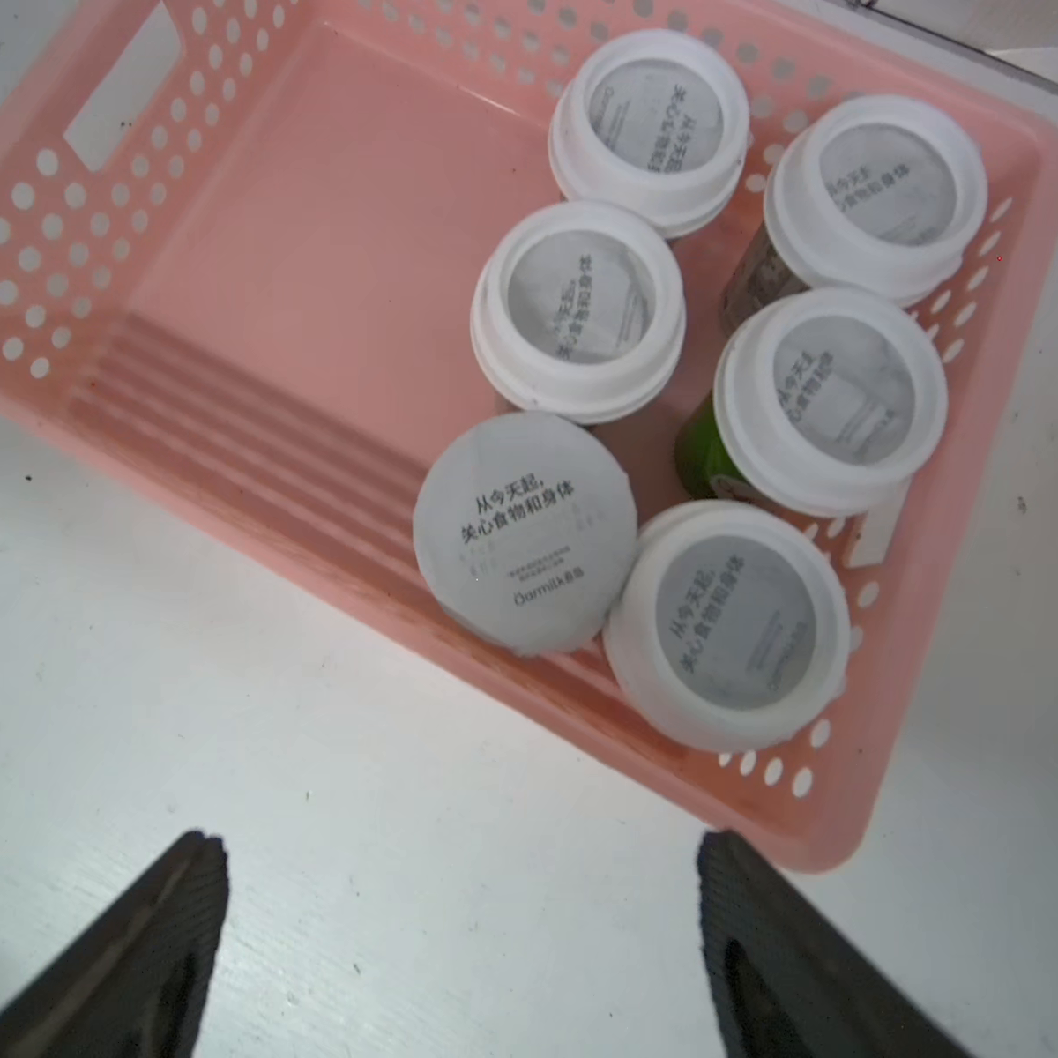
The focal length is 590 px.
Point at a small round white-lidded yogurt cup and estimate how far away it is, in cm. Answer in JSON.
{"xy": [651, 115], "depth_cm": 21.7}
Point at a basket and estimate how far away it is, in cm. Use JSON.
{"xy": [204, 302], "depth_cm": 28.1}
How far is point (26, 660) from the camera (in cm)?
25.0
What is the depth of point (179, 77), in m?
0.256
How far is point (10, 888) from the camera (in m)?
0.233
